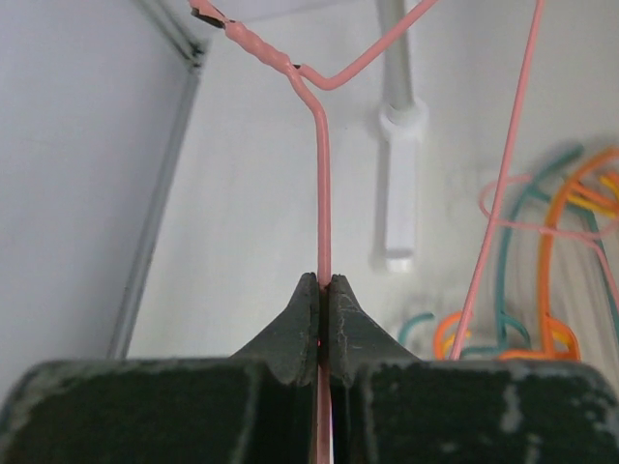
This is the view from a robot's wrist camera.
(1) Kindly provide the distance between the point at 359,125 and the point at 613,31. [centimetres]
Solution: 30.3 cm.
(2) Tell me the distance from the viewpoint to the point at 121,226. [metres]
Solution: 0.592 m.
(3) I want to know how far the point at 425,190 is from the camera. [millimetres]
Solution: 452 mm.
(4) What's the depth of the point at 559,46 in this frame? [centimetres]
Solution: 46.4 cm.
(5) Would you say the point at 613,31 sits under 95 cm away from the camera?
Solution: Yes.
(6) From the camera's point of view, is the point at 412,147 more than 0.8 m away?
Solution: No.
